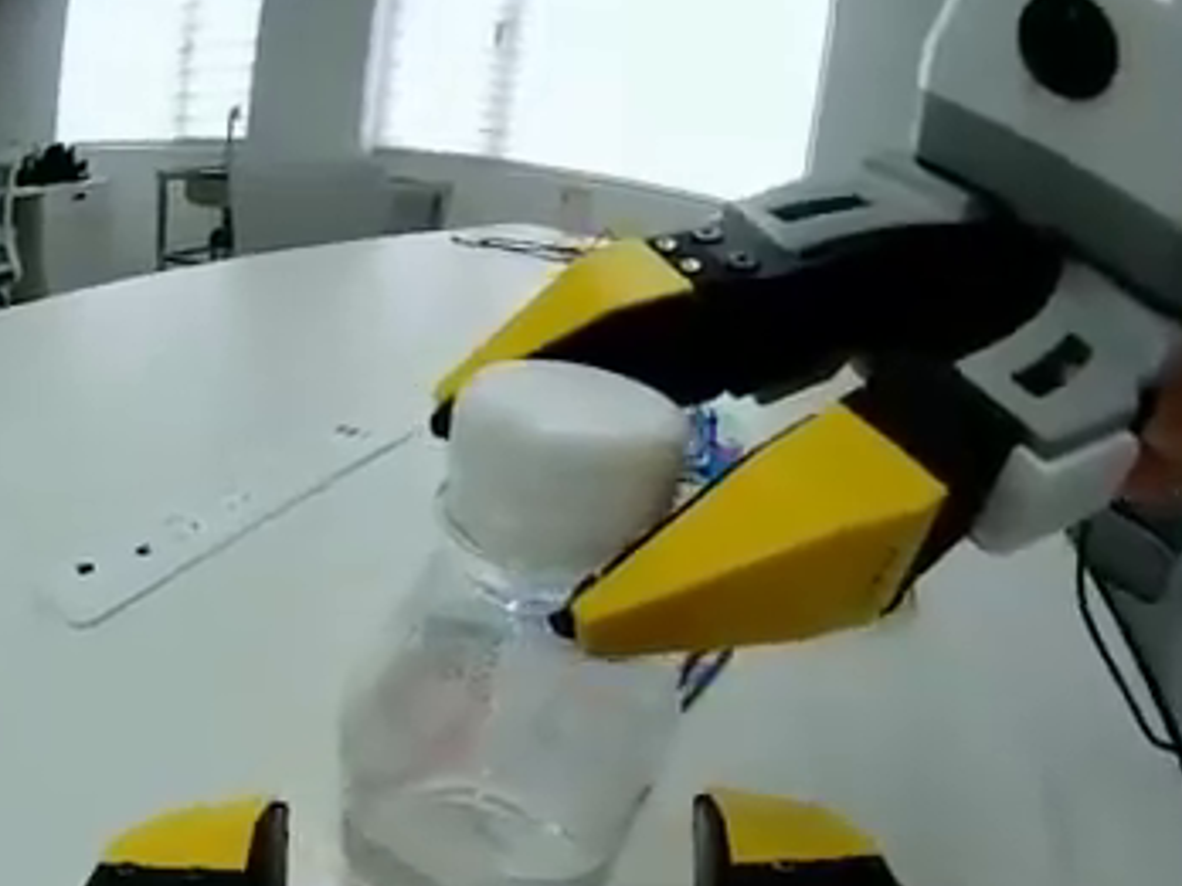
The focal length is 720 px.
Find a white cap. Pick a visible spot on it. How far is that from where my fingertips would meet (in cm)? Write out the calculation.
Where the fingertips would meet: at (477, 763), depth: about 12.4 cm
White cap: at (565, 453), depth: about 8.4 cm
Ahead = object depth - fingertip depth = 8.4 - 12.4 = -4.0 cm
Right of the fingertips: about 1.1 cm
Down from the fingertips: about -5.5 cm
Total distance = sqrt(ahead^2 + right^2 + down^2) = sqrt((-4.0)^2 + 1.1^2 + (-5.5)^2) = 6.9 cm
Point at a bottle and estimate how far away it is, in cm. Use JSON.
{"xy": [507, 751], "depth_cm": 9.4}
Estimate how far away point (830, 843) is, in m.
0.084
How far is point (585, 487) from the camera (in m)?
0.085
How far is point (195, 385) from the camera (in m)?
0.558
